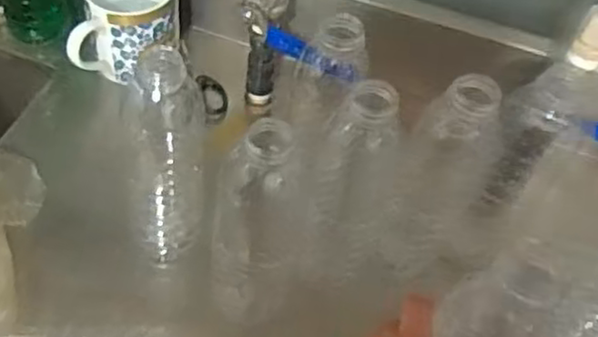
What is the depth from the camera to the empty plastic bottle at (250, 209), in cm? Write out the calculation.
Edges: (260, 118), (252, 324)
Physical size parallel to the image plane ≈ 14.6 cm
Size in the image = √((260 - 252)² + (324 - 118)²) = 206 px
Focal length ≈ 700 px
Depth = focal length · physical size / size in the image = 700 · 14.6 / 206 = 49.6 cm
